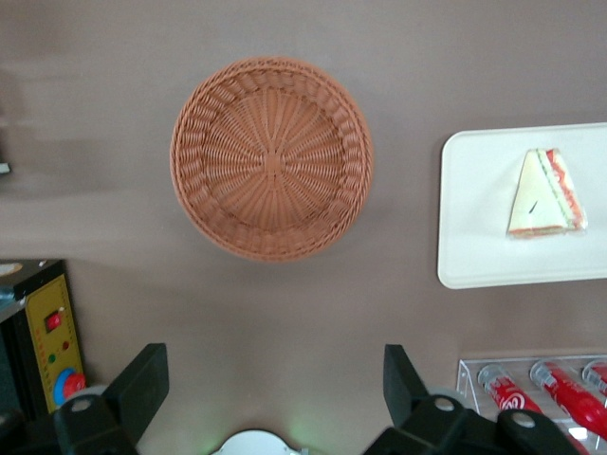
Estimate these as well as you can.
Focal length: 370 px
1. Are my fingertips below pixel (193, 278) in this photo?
Yes.
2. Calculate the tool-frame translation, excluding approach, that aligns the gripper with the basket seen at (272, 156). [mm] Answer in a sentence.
Aligning the claw with the basket seen at (272, 156) in the tool frame takes 37 millimetres left and 100 millimetres up.
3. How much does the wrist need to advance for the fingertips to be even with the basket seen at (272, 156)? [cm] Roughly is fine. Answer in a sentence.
Along the tool axis, the basket seen at (272, 156) sits beyond the tool tip by 43 centimetres.
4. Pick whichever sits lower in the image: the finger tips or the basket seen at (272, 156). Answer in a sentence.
The finger tips are lower in the image.
